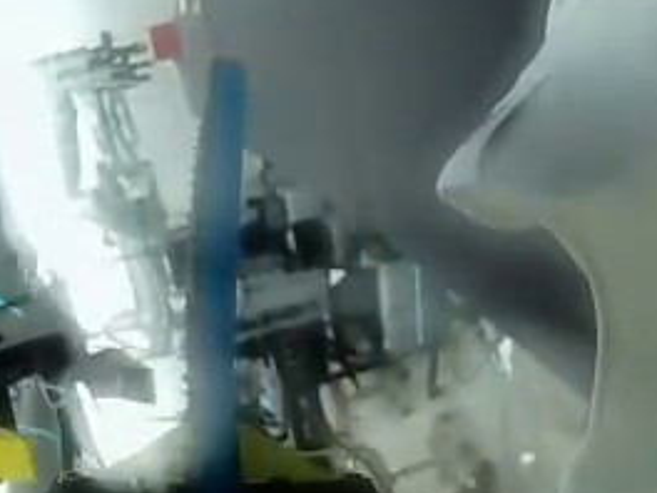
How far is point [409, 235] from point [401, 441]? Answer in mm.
My estimate is 2784 millimeters.

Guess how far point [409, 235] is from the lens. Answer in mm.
I'd estimate 552 millimeters.

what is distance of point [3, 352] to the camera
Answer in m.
Point [3, 352] sits about 0.274 meters away.

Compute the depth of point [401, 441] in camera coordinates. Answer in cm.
303.8 centimeters.

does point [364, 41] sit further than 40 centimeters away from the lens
yes

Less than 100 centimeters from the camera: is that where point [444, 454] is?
no

